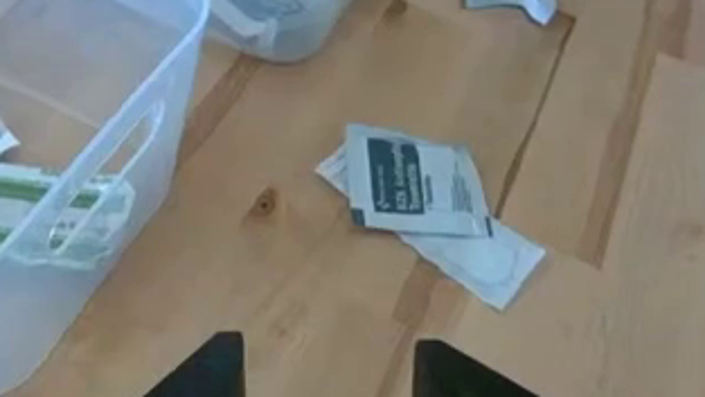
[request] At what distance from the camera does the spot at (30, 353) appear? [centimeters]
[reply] 21.3
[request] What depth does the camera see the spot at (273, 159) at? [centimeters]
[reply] 29.5
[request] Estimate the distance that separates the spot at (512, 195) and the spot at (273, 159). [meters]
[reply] 0.100
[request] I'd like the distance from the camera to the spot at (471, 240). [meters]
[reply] 0.289
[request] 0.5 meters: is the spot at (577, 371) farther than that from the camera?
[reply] No
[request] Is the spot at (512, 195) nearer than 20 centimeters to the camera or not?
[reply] No
